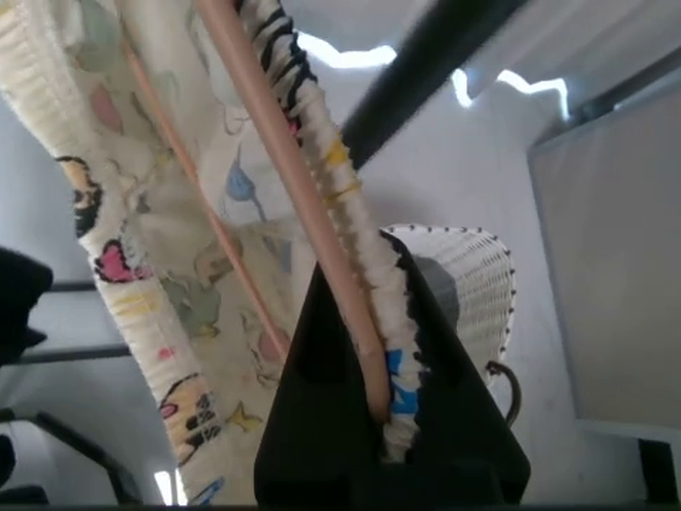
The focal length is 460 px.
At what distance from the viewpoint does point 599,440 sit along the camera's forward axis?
130.3cm

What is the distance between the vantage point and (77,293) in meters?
0.962

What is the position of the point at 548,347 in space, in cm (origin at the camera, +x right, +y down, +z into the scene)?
(58.1, 25.5, 130.1)

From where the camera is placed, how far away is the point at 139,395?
0.974 meters

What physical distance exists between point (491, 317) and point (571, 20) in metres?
0.850

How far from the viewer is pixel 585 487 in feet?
4.172

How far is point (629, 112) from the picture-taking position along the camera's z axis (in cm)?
113.7

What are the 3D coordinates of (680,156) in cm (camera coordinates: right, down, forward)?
(75.5, -21.9, 103.9)

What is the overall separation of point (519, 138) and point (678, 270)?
0.569 meters

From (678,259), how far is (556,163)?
412 mm

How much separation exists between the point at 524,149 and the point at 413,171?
0.383 meters

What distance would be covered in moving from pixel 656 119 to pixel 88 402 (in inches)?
55.60

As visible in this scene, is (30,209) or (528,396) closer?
(30,209)

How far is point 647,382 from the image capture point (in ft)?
3.648

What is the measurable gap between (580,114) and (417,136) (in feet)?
1.813

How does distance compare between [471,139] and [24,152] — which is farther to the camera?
[471,139]

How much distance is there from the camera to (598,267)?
1221 mm

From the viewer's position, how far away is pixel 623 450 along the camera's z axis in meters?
1.323

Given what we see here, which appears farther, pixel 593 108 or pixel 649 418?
pixel 593 108

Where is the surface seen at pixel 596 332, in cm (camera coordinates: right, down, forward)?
(67.4, 20.3, 122.7)

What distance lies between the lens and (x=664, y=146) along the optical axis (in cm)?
106.5
